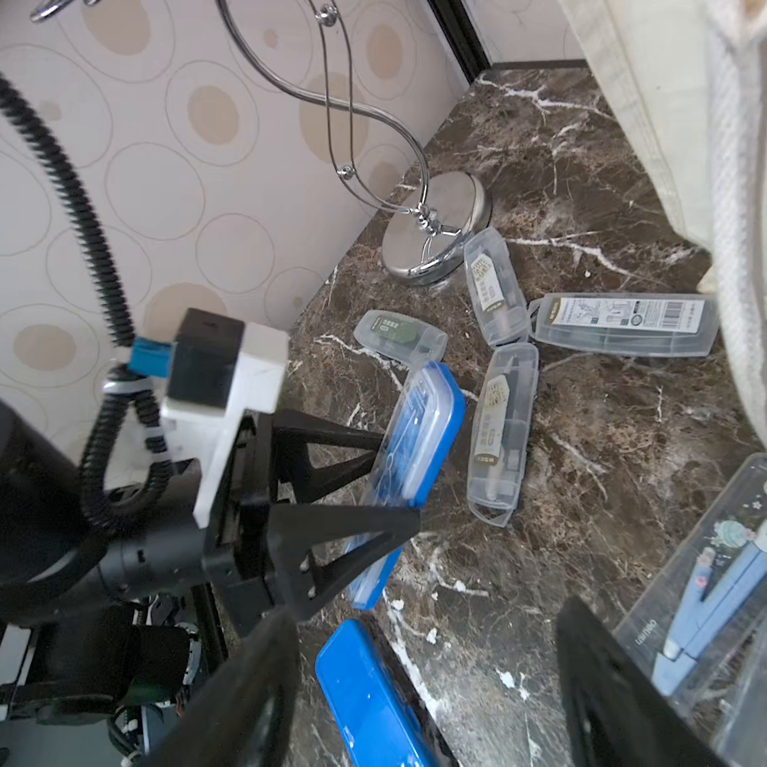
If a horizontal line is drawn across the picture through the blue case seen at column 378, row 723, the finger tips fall above it.
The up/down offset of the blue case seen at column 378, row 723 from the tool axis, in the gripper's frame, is 24.2 centimetres down.
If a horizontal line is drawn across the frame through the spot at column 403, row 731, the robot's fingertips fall above it.
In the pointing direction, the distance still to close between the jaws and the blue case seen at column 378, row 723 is 10.4 centimetres.
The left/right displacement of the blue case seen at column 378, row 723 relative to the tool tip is 3.4 centimetres to the left.
